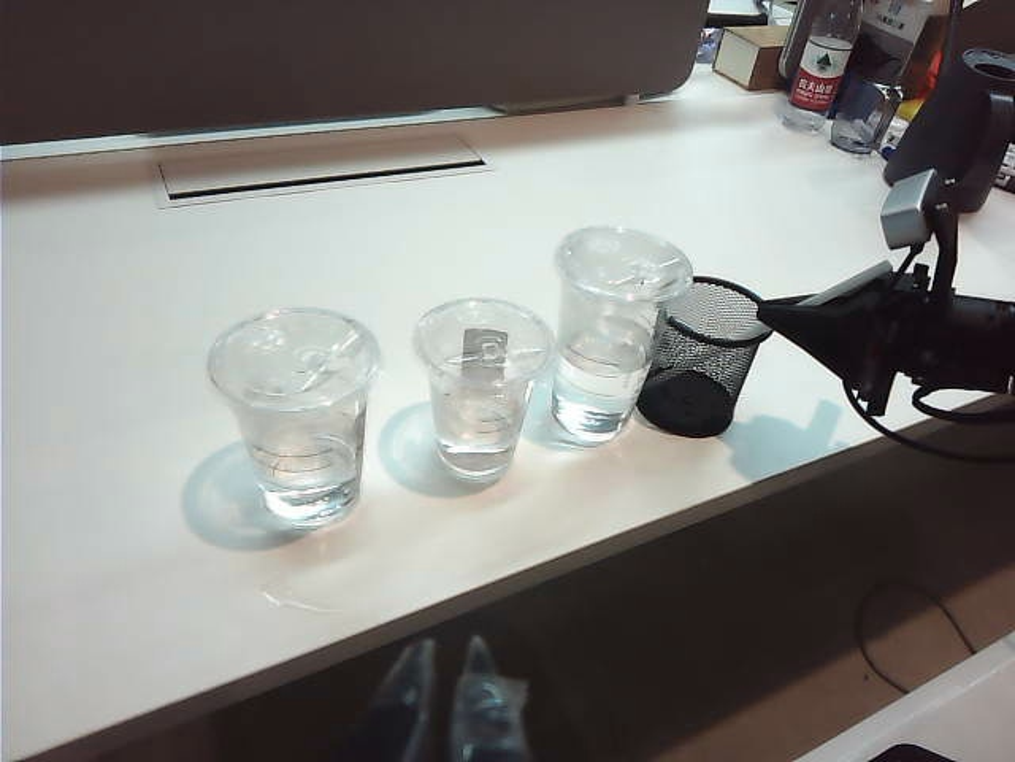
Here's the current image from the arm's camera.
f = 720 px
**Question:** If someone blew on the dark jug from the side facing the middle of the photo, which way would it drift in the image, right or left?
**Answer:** right

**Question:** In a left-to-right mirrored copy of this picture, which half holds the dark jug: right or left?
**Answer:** left

